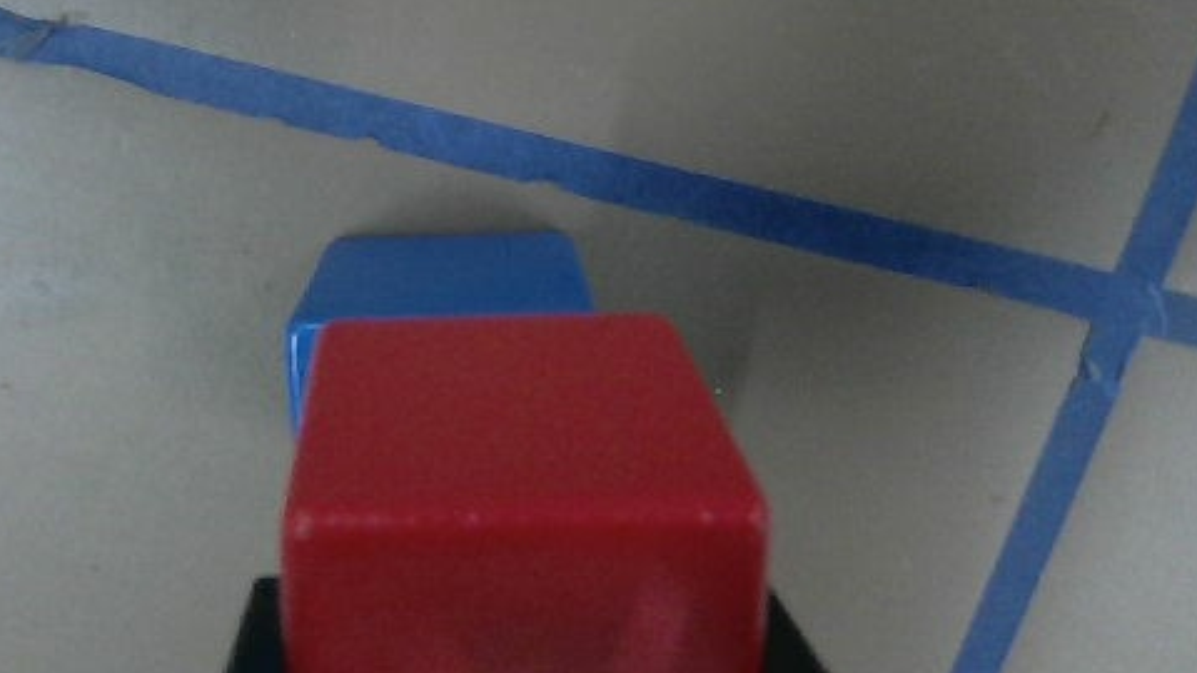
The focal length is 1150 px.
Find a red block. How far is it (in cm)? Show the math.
Position in the image: (527, 547)
Endpoints: (283, 564), (764, 564)
Size in the image = 764 - 283 = 481 px
Real size ~ 5.0 cm
Depth = focal length * real size / size in the image = 1150 * 5.0 / 481 = 12.0 cm
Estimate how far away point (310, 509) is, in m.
0.118
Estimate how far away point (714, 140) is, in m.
0.221
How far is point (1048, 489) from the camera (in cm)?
23.5
